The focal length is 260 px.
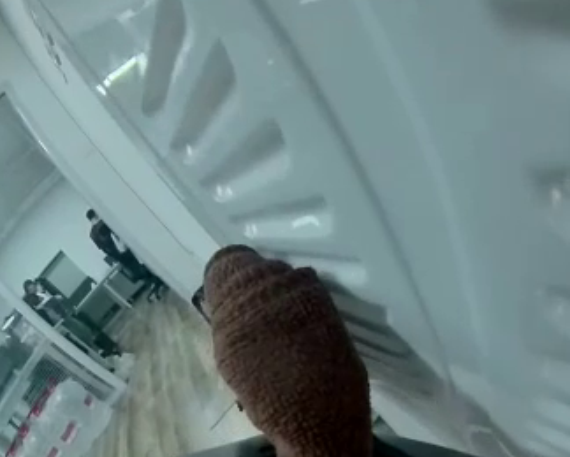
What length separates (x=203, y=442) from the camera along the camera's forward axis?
2.634 feet

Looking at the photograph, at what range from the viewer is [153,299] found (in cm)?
352.5

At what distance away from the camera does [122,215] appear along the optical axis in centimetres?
183.6

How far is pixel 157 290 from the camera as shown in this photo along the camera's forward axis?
3403mm

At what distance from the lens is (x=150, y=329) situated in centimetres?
249.1

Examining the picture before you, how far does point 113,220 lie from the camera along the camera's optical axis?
1856 millimetres

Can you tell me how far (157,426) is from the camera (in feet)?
3.50

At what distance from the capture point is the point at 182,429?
3.074 feet

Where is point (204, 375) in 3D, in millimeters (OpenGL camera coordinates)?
(-426, -704, -1181)

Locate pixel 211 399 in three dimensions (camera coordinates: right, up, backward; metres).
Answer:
(-0.346, -0.717, -0.988)

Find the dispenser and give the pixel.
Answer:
(553,116)

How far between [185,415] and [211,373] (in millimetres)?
237

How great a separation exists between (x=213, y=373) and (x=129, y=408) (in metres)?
0.91

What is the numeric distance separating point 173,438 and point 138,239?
137.9cm

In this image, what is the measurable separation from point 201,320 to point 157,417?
2.369 feet
